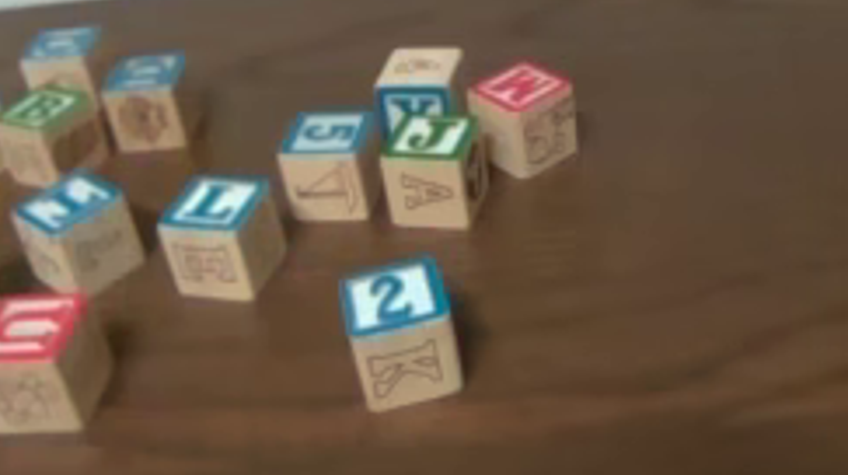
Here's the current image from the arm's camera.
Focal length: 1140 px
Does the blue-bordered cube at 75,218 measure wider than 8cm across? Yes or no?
No
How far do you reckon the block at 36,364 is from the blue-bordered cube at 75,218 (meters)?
0.070m
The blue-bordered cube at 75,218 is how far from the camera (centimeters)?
38.7cm
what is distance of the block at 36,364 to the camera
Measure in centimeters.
32.9cm
